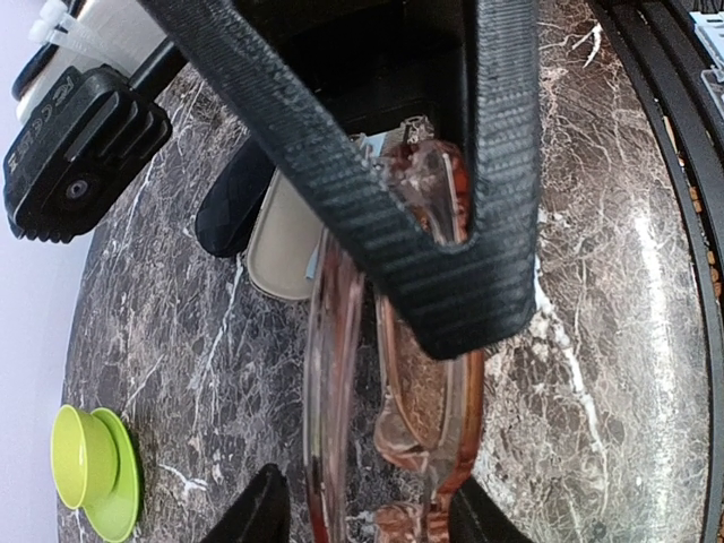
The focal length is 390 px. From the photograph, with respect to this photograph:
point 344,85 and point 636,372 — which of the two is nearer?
point 344,85

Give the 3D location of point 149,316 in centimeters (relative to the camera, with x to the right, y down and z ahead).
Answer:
(-21.5, 4.6, 37.3)

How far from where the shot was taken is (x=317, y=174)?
0.161ft

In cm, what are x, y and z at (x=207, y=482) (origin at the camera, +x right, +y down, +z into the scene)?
(-11.8, 17.0, 27.0)

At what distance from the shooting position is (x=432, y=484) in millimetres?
70

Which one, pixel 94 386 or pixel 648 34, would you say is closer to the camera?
pixel 648 34

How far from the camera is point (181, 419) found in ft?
1.000

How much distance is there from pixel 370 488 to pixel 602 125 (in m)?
0.275

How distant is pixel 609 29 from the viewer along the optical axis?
220 mm

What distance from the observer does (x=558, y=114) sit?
225 mm

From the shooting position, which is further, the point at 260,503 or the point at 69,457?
the point at 69,457

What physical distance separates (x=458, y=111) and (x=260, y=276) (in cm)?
18.6

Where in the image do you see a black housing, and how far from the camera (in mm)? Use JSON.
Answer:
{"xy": [50, 152], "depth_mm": 73}

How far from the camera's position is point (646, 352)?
0.528 feet

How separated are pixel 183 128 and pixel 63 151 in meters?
0.462

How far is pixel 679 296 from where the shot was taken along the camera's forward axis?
159mm

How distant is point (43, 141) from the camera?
73mm

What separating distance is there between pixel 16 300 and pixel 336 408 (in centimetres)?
60.5
